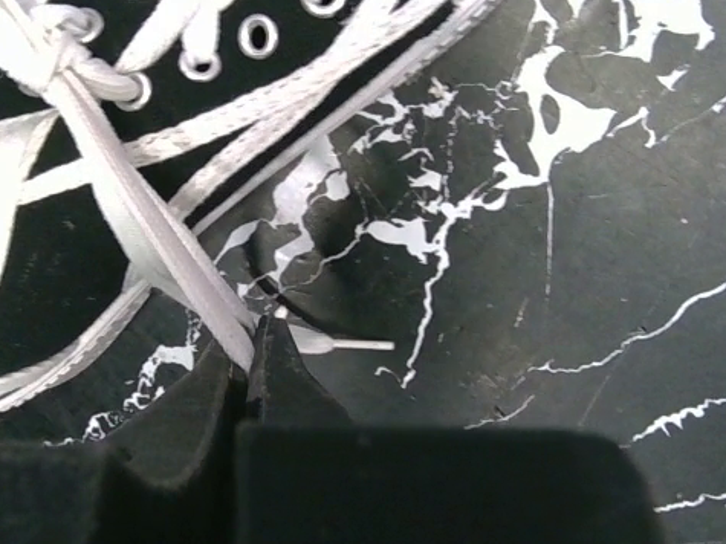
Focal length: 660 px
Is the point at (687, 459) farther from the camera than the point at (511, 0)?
yes

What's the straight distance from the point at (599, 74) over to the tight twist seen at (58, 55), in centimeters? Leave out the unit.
12.8

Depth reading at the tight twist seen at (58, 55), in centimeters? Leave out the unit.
11.8

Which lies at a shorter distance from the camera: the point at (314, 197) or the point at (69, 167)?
point at (69, 167)

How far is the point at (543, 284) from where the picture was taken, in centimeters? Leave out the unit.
19.1

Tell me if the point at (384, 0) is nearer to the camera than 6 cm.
no

